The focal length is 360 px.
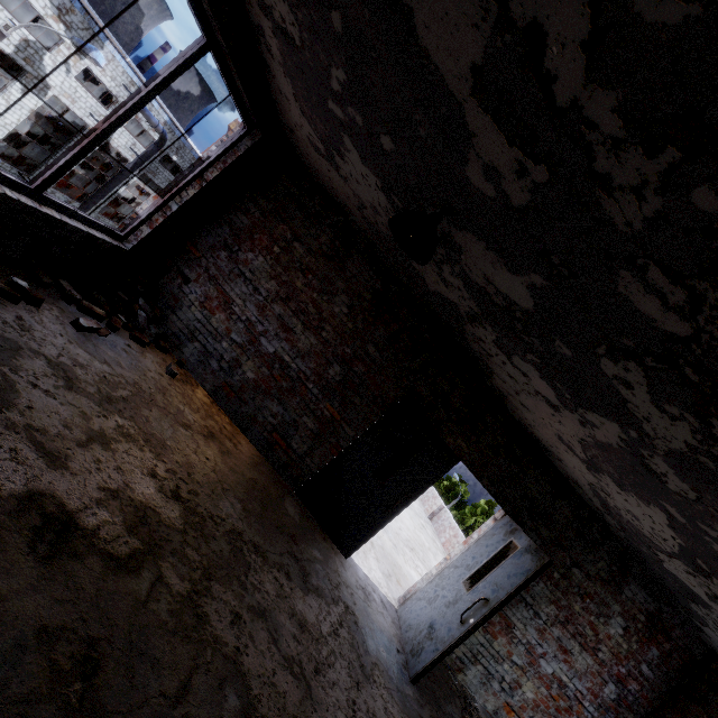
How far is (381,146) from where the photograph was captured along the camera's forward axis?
2.79 meters

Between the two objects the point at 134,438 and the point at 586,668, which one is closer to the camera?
the point at 134,438

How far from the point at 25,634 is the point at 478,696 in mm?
6326

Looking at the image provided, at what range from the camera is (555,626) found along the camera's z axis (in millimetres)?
5430

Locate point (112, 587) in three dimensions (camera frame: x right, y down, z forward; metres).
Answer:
(-1.46, 1.35, 2.13)

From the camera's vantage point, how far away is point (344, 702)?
3.05 metres

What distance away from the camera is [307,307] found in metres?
5.25

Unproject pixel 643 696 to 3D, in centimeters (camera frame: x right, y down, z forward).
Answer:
(434, 515, 548)

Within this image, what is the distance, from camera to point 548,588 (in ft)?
17.8

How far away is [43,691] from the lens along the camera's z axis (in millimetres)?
1562

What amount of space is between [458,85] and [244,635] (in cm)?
375

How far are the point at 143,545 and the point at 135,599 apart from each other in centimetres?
38

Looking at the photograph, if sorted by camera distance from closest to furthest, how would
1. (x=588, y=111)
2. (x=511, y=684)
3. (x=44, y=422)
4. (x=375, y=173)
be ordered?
(x=588, y=111), (x=44, y=422), (x=375, y=173), (x=511, y=684)

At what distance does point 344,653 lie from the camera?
3541 millimetres

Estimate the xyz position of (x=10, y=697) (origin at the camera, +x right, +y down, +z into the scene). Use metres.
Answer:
(-1.43, 1.39, 1.47)

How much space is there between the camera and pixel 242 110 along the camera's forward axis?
4.10 m

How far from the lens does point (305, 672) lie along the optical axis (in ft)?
9.59

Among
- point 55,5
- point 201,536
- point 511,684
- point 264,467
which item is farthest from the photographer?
point 55,5

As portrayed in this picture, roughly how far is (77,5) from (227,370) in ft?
82.2

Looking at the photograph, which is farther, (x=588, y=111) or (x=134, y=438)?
(x=134, y=438)

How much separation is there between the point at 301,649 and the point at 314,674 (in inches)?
8.3

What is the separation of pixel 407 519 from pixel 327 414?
7083mm

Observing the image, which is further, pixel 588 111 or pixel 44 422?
pixel 44 422
